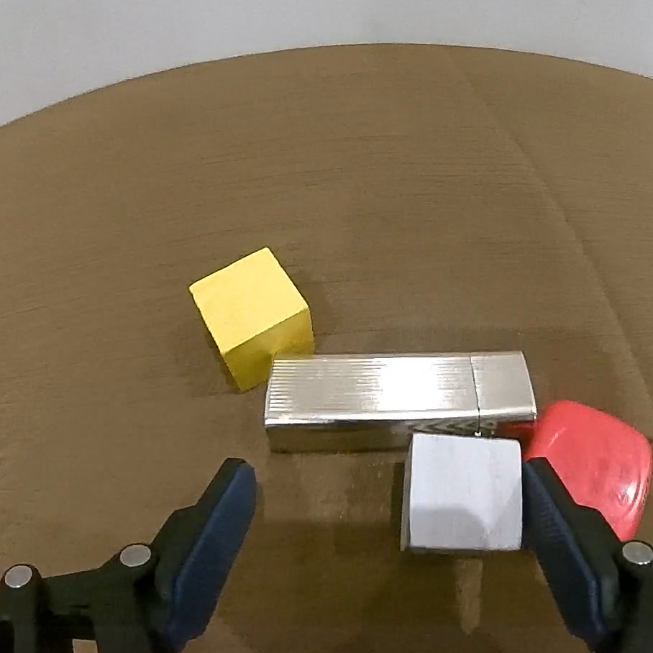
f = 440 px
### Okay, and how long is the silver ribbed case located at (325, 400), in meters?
0.079 m

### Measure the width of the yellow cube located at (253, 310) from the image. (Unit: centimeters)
3.0 cm

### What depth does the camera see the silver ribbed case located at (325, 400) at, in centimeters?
12.5 cm

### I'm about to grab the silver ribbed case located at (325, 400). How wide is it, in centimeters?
2.8 cm

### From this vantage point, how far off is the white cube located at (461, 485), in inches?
4.3 in

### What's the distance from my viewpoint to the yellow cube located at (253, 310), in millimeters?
130 mm

